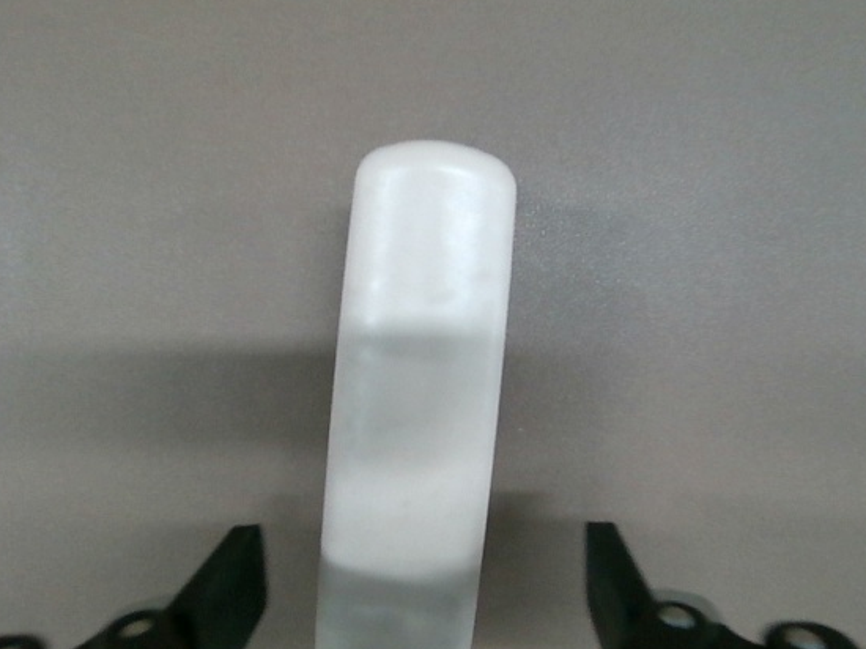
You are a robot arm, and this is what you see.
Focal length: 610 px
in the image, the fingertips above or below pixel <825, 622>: above
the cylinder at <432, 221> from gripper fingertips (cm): 8.7
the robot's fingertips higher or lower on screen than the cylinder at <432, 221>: lower
